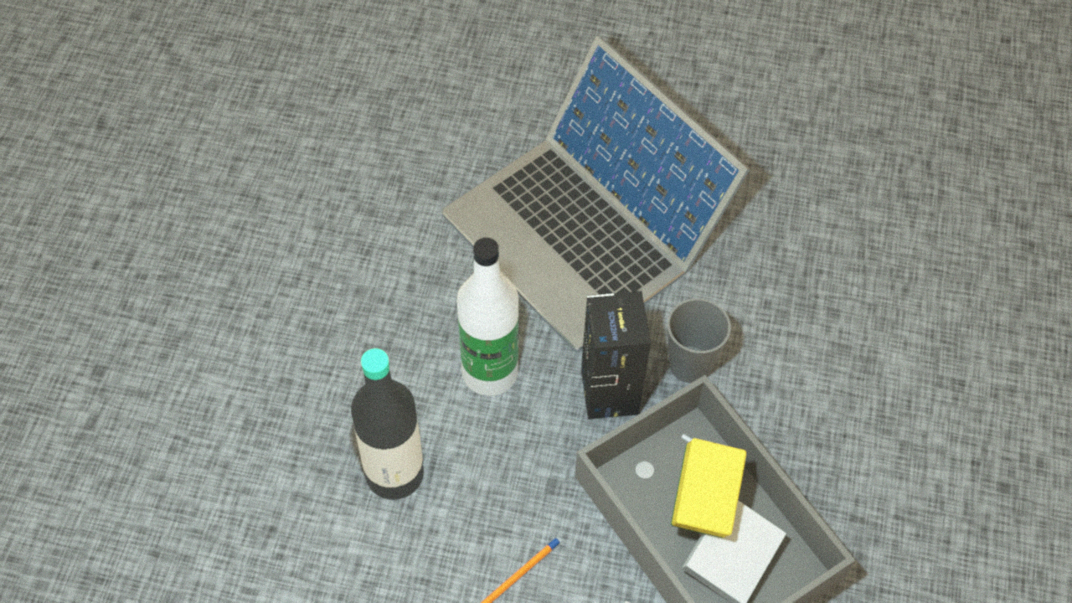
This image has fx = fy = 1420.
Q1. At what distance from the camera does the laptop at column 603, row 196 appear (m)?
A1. Roughly 2.05 meters.

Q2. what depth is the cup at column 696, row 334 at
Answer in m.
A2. Looks like 1.91 meters.

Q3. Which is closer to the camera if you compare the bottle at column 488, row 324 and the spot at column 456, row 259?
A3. The nearer one is the bottle at column 488, row 324.

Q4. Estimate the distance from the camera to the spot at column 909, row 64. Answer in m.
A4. 2.20 meters, roughly.

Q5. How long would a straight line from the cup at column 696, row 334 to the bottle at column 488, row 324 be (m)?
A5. Close to 0.33 meters.

